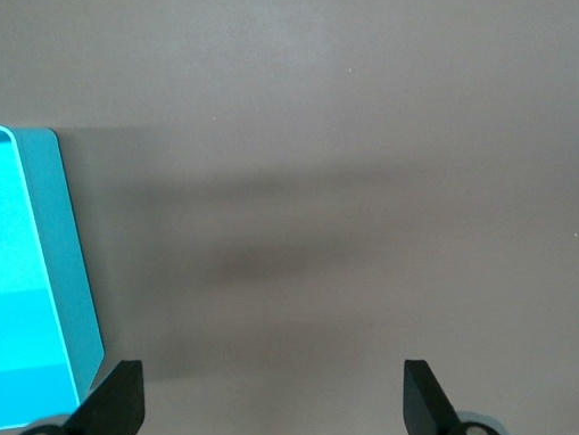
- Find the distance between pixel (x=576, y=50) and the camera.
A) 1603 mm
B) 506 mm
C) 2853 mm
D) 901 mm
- B
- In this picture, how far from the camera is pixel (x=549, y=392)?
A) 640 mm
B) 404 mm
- A
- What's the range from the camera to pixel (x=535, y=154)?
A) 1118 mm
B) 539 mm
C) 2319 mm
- B
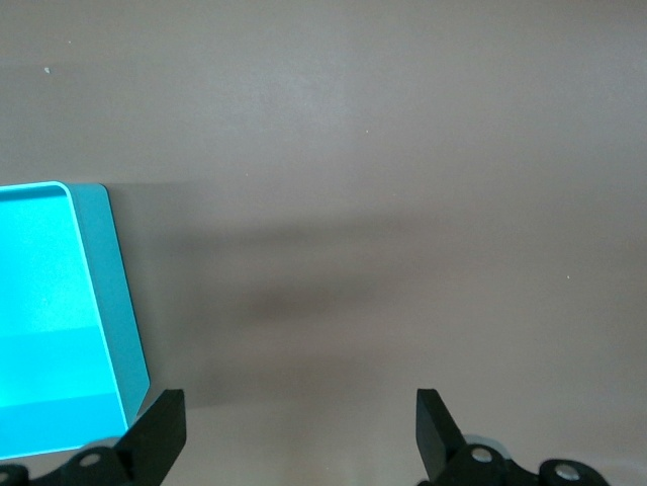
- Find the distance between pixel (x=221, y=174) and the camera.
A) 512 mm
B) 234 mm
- A
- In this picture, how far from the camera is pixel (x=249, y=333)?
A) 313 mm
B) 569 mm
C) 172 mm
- B
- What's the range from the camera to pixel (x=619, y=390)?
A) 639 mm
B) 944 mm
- A
